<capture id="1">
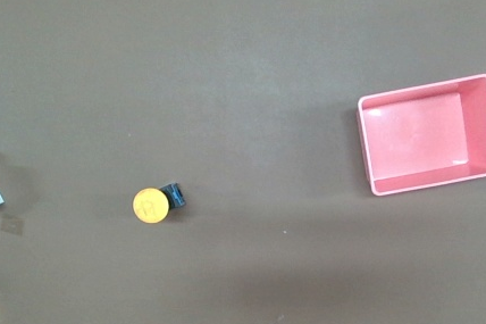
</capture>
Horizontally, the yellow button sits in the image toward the left.
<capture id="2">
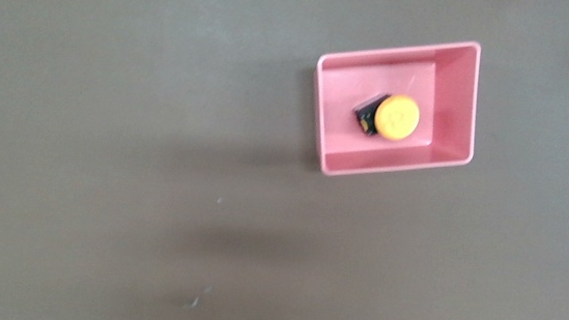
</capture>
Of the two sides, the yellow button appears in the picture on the right.
